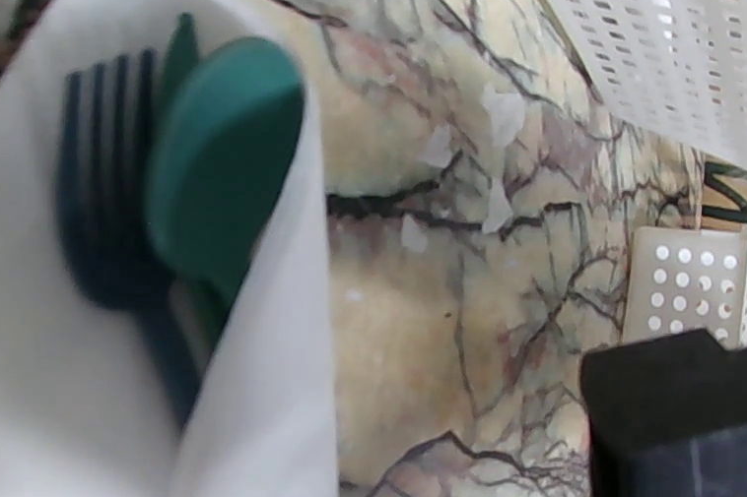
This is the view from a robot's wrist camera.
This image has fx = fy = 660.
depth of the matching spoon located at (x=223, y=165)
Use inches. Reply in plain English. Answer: From the lens, the matching spoon located at (x=223, y=165) is about 4.7in away.
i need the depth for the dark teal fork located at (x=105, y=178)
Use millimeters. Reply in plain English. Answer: The range from the camera to the dark teal fork located at (x=105, y=178) is 118mm.
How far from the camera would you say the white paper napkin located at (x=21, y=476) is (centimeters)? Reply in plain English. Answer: In this image, the depth of the white paper napkin located at (x=21, y=476) is roughly 11.3cm.
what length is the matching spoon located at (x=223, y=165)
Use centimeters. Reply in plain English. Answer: At full length, the matching spoon located at (x=223, y=165) measures close to 4.7cm.
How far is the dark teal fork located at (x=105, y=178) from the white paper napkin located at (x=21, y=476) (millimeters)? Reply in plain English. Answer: The segment joining the dark teal fork located at (x=105, y=178) and the white paper napkin located at (x=21, y=476) has a length of 58mm.
